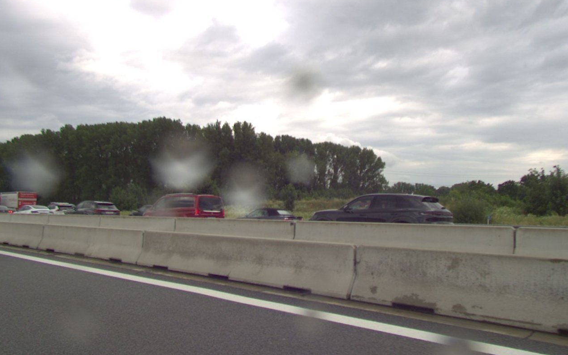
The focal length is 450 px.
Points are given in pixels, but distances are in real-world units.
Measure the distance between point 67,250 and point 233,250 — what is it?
710 cm

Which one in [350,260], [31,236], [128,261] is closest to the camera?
[350,260]

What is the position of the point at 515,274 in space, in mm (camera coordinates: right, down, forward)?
(2764, 1126, 5343)

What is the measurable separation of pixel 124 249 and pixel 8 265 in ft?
9.17

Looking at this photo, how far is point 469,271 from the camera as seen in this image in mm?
5682

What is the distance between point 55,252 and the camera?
44.3 ft

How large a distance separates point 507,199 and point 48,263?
185 ft

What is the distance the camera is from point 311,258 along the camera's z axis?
7.33m

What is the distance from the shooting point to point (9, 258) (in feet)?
41.2

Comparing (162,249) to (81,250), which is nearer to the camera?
(162,249)

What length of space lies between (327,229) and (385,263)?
6151mm

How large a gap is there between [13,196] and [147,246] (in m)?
66.9

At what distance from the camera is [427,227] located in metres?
10.7

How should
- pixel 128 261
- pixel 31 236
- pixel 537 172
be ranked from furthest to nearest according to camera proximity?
pixel 537 172, pixel 31 236, pixel 128 261

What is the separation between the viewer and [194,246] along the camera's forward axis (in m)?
9.42

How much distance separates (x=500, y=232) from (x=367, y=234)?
324 centimetres

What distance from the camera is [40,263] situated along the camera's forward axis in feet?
36.8

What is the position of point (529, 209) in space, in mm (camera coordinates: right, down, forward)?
(27849, 3515, 50924)

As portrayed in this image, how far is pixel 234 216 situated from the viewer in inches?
601

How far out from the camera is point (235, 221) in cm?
1504

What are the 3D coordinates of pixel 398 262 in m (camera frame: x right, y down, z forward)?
(1.62, 1.16, 6.30)

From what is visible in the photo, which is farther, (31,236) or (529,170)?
(529,170)

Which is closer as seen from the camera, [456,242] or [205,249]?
[205,249]
